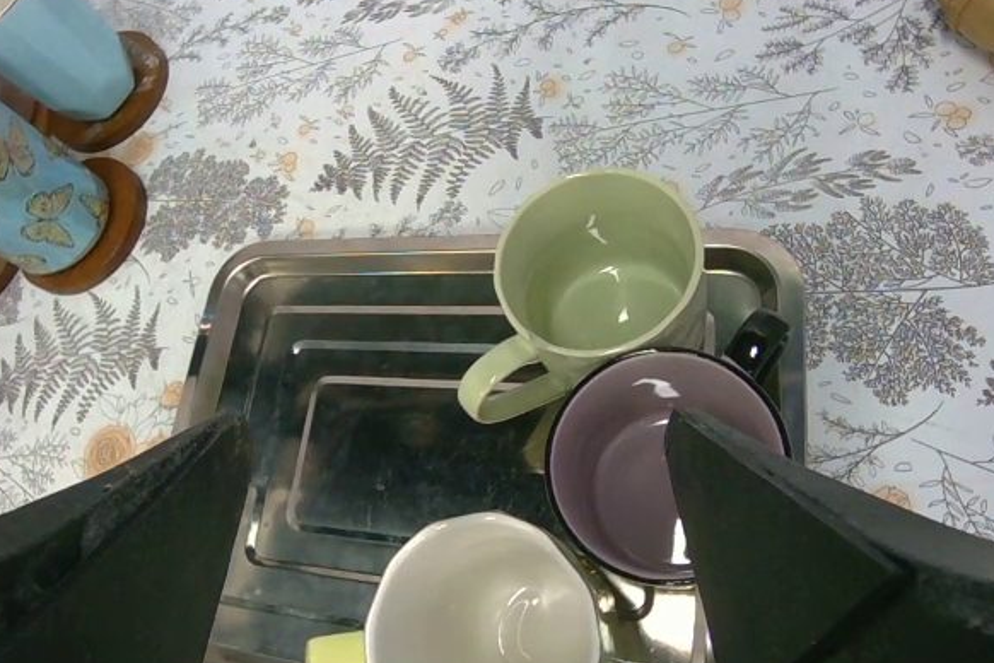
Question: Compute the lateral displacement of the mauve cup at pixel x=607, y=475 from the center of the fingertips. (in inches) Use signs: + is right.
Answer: +2.5

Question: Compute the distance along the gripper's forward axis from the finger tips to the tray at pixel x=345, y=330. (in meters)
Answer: 0.205

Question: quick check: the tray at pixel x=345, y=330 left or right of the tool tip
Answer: left

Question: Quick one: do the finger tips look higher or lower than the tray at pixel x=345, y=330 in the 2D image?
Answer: lower

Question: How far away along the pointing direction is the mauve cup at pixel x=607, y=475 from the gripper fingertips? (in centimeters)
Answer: 7.9

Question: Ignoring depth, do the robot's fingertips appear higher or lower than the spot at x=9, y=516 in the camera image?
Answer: higher

